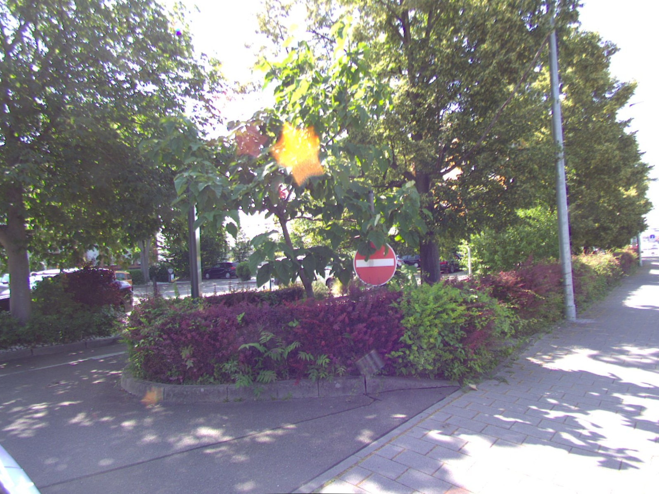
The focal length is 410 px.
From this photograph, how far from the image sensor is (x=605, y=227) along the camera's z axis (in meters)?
16.6

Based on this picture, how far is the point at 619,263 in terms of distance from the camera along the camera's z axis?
1330 centimetres

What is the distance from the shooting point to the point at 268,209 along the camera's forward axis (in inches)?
256

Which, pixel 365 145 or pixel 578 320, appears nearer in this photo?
pixel 365 145

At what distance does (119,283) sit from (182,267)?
3092cm

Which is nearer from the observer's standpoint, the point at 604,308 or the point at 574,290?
the point at 574,290

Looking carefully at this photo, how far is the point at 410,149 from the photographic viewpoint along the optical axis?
7.86 m

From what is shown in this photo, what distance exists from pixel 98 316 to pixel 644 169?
1934 centimetres

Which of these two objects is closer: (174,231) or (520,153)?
(520,153)

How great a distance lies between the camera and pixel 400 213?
5.46 m

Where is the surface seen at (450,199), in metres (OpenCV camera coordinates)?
(2.35, -0.91, 8.08)

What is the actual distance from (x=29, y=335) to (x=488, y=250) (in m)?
13.0

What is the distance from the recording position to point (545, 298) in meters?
6.27

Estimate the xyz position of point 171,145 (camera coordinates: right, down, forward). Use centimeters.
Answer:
(-243, -151, 623)

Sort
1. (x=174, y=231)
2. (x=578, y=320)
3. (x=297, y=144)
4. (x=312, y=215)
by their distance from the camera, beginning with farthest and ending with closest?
(x=174, y=231)
(x=578, y=320)
(x=312, y=215)
(x=297, y=144)

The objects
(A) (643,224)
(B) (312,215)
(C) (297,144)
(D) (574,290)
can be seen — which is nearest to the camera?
(C) (297,144)

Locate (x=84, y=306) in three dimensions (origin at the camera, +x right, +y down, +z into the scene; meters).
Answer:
(-6.22, 1.46, 10.25)

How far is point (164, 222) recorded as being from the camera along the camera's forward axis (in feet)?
29.2

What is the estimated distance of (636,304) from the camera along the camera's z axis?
8.75 meters

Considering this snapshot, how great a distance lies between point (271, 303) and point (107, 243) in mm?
4812

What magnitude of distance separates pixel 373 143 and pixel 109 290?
8.64 meters

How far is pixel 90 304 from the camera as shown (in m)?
10.6

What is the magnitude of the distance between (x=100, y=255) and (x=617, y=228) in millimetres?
18153
